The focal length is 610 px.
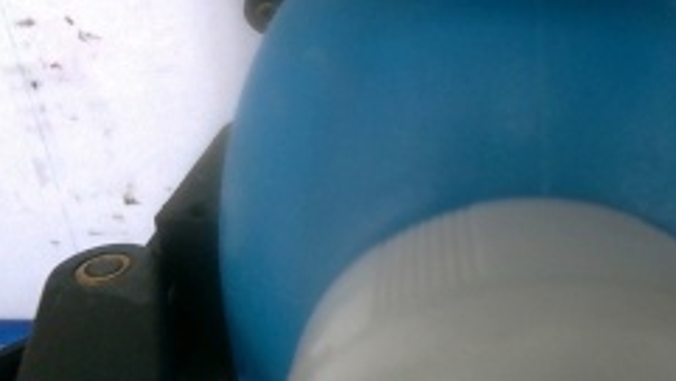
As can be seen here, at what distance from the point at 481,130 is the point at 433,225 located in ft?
0.044

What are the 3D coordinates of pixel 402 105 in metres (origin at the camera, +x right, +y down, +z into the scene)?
(0.008, -0.011, 0.077)

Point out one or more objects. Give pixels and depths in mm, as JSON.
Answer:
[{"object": "blue bottle", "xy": [509, 147], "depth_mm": 74}]

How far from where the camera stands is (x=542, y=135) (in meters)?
0.073

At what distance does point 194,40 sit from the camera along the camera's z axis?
29.4 centimetres

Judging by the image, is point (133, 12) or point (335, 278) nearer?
point (335, 278)

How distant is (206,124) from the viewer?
12.32 inches

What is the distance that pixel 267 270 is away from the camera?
8.7 cm

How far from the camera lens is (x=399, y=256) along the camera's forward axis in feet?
0.228

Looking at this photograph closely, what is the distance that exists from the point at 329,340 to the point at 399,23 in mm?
40

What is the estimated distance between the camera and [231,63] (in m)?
0.296

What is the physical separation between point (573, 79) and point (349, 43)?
2.9cm

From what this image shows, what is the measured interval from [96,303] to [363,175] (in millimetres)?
39

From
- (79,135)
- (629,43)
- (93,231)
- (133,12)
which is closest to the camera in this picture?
(629,43)

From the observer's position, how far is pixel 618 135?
2.87 inches

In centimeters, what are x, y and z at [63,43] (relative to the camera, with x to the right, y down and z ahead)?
(-13.5, -7.3, 30.6)

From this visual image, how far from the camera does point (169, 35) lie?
0.295m

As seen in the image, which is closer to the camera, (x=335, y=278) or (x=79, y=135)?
(x=335, y=278)
